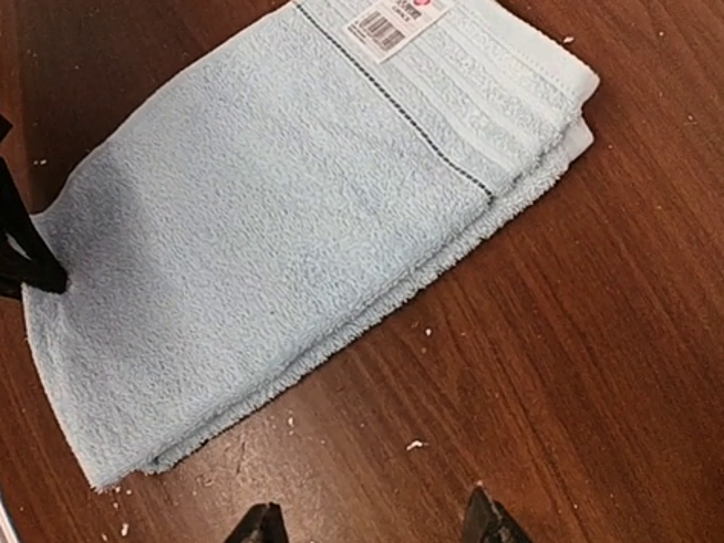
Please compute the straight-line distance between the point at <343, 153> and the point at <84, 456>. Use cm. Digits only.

19.3

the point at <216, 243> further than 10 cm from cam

yep

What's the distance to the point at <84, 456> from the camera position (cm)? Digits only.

21.9

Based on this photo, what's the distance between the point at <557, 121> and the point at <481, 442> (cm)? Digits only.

14.2

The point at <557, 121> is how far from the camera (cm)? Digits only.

20.8

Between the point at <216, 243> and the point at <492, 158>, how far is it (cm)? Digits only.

12.9

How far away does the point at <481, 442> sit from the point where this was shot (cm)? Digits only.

20.8

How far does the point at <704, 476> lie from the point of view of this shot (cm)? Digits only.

18.6

